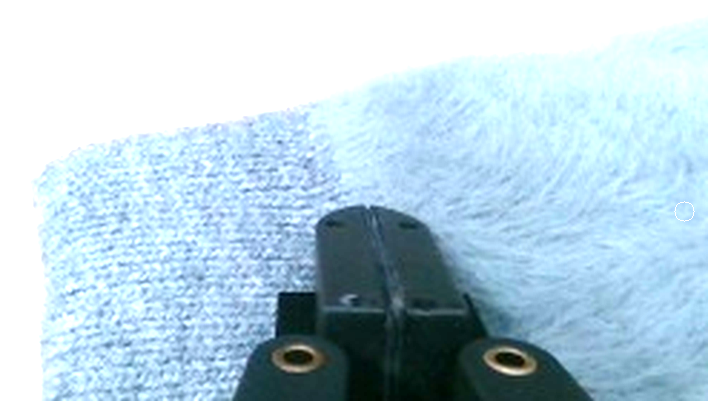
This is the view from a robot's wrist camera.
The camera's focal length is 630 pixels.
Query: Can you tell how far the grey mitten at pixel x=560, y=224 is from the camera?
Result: 0.117 meters
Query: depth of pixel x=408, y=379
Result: 0.079 meters
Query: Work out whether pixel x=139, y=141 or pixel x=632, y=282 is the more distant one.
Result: Pixel x=139, y=141
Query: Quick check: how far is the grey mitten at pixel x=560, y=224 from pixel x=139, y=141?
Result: 0.085 meters
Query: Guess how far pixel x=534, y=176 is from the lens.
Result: 0.124 meters
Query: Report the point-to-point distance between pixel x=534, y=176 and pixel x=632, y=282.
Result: 0.027 meters
